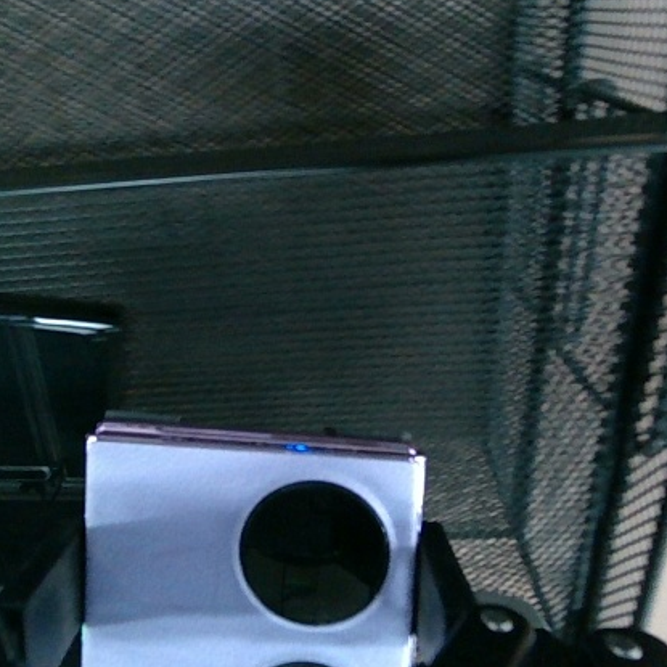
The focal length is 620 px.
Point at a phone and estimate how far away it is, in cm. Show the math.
Position in the image: (253, 572)
Edges: (87, 559), (414, 565)
Apparent span = sqrt((414 - 87)**2 + (565 - 559)**2) = 327 px
Physical span ~ 7.2 cm
Depth = focal length * physical span / apparent span = 620 * 7.2 / 327 = 13.7 cm
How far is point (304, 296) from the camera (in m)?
0.29
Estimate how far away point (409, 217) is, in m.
0.28
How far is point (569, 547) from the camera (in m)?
0.21
